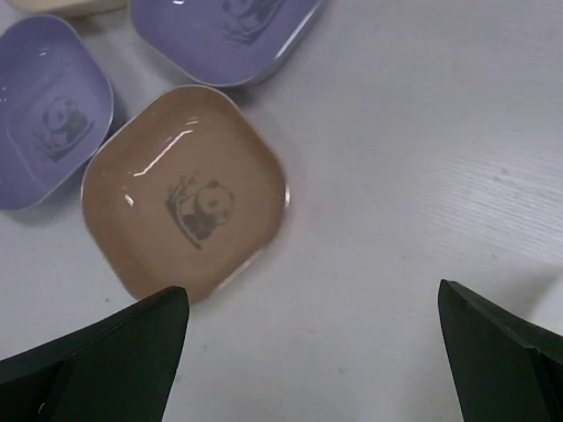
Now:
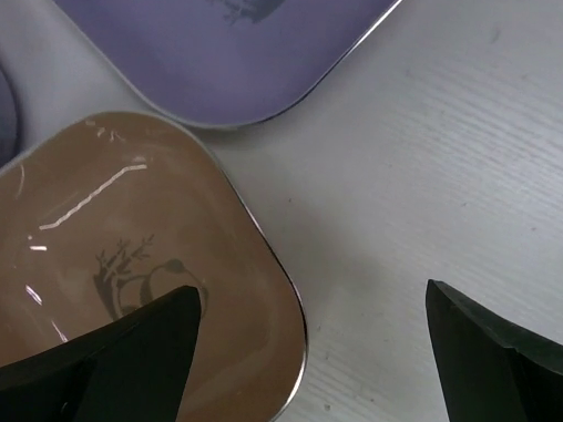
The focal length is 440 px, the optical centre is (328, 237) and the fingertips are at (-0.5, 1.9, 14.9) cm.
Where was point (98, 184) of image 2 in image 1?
[168, 142]
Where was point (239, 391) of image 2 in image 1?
[249, 240]
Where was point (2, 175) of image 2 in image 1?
[114, 138]
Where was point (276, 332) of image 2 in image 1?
[271, 205]
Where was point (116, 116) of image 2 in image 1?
[181, 91]
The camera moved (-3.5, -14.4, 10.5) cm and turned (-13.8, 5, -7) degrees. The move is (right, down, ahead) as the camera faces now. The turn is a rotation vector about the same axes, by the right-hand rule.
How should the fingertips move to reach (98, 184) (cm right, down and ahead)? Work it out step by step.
In image 1: (168, 142)
Lens distortion: small
With the camera's turn undone = (168, 142) rotated by (13.8, -5, 7) degrees = (127, -8)
Parallax in y = -8 - 184 = -192 px
Pixels from centre = -8 - 237 = -245 px
Depth = (focal length * move down - pixels from centre * move ahead) / parallax = (440 * (-14.4) - (-245) * 10.5) / (-192) = (-6336 - (-2572.5)) / (-192) = -3763.5 / (-192) = 19.6 cm
Right of the camera: about -10.4 cm
Down from the camera: about -2.4 cm
From the fingertips = (right, down, depth) - fingertips = (-10.4, -2.4, 19.6) - (-0.5, 1.9, 14.9) = (-9.9, -4.3, 4.7) cm
Between the fingers? no
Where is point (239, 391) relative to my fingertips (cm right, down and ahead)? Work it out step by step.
In image 1: (249, 240)
Lens distortion: small
With the camera's turn undone = (249, 240) rotated by (13.8, -5, 7) degrees = (212, 118)
Parallax in y = 118 - 391 = -273 px
Pixels from centre = 118 - 237 = -119 px
Depth = (focal length * move down - pixels from centre * move ahead) / parallax = (440 * (-14.4) - (-119) * 10.5) / (-273) = (-6336 - (-1249.5)) / (-273) = -5086.5 / (-273) = 18.6 cm
Right of the camera = (x - centre x) * depth / focal length = (239 - 328) * 18.6 / 440 = -3.8 cm
Down from the camera = (y - centre y) * depth / focal length = (391 - 237) * 18.6 / 440 = 6.5 cm
From the fingertips = (right, down, depth) - fingertips = (-3.8, 6.5, 18.6) - (-0.5, 1.9, 14.9) = (-3.3, 4.6, 3.7) cm
Between the fingers? no
